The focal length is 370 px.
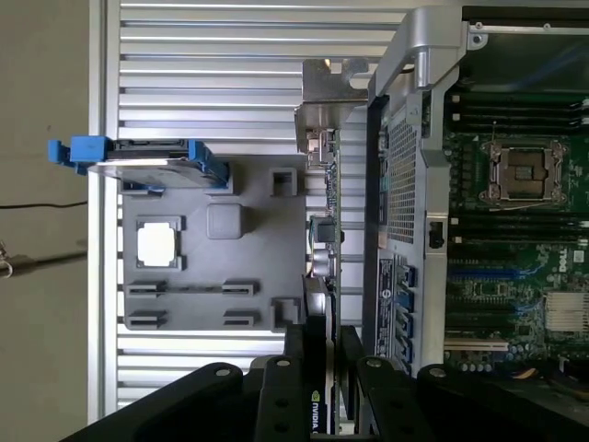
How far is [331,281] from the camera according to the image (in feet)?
0.53

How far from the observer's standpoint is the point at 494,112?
1.347ft

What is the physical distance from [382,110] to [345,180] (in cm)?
8.9

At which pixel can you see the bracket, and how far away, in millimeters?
[324, 97], 144 millimeters

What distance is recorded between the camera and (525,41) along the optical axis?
0.918ft

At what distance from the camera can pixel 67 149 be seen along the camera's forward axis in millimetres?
281

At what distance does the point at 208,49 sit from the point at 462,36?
29.2 cm

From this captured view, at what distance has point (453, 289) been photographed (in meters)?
0.42

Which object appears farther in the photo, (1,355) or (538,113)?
(1,355)

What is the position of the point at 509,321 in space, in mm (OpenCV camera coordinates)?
(247, 112, 416)

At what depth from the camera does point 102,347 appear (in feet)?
1.46

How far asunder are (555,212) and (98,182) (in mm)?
539

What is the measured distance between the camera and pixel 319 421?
15.0 centimetres

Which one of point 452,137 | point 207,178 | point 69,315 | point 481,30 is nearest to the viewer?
point 481,30

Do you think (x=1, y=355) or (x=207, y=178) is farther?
(x=1, y=355)

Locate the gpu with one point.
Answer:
[322,243]

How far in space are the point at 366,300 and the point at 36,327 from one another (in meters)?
1.38

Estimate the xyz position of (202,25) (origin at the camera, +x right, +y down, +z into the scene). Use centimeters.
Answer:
(-11.1, -23.9, 43.2)

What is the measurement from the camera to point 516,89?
40.5cm
